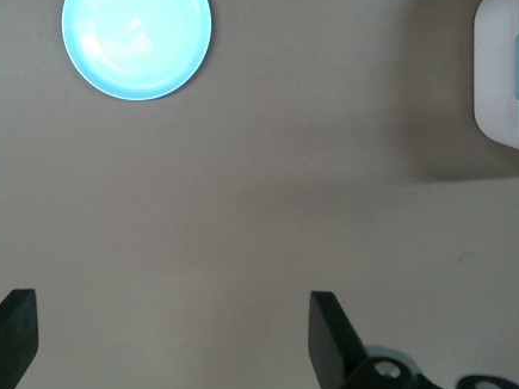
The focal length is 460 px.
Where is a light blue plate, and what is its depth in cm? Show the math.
Pixel: (135, 8)
Endpoints: (62, 23), (210, 23)
Apparent size = 210 - 62 = 148 px
Real size ≈ 18.3 cm
Distance from the camera = focal length · real size / apparent size = 460 · 18.3 / 148 = 56.9 cm
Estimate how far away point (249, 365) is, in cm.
64.9
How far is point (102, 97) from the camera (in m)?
0.60
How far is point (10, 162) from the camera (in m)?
0.61
